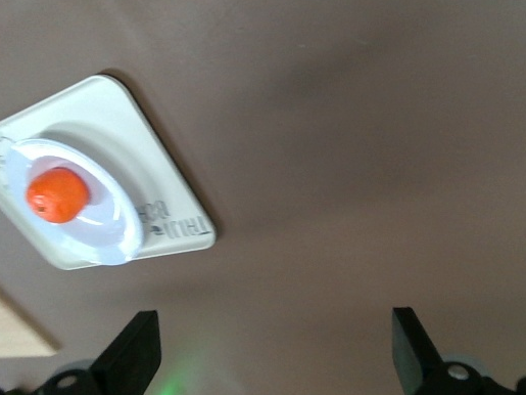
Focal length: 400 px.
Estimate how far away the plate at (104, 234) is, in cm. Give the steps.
Physical size ≈ 23.7 cm
Opposite edges: (13, 144), (132, 257)
Size in pixels = √((132 - 13)² + (257 - 144)²) = 164 px
Distance from the camera = focal length · physical size / size in pixels = 400 · 23.7 / 164 = 57.8 cm
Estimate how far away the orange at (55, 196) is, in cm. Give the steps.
Physical size ≈ 7.3 cm
Opposite edges: (38, 214), (77, 175)
Size in pixels = √((77 - 38)² + (214 - 175)²) = 55 px
Distance from the camera = focal length · physical size / size in pixels = 400 · 7.3 / 55 = 53.1 cm
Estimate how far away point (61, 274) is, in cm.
74.5
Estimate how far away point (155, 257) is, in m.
0.629
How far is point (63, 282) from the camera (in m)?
0.760
